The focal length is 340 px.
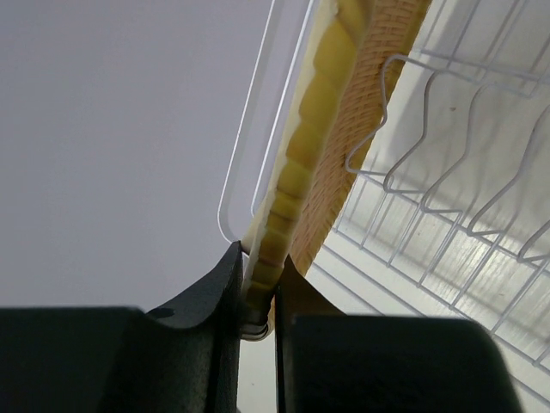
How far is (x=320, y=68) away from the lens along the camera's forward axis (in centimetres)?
7.4

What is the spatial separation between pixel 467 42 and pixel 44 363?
0.299 m

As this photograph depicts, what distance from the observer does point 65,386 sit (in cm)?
3.0

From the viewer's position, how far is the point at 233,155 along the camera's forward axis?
0.350 m

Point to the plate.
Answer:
(344, 113)

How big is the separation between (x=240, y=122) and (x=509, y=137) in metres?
0.228

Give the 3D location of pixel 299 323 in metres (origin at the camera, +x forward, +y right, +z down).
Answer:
(0.036, 0.003, 0.012)

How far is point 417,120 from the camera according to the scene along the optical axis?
274 millimetres

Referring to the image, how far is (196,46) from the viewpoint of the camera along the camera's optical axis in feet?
0.905

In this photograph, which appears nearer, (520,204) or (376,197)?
(520,204)

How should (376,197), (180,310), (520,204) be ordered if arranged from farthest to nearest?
1. (376,197)
2. (520,204)
3. (180,310)

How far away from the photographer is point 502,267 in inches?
9.91

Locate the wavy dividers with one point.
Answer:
(430, 146)

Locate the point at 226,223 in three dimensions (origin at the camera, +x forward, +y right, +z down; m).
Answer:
(0.387, -0.054, 0.017)

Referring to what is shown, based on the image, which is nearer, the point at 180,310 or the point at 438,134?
the point at 180,310

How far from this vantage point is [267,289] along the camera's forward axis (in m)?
0.102

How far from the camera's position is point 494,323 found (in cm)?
26.1
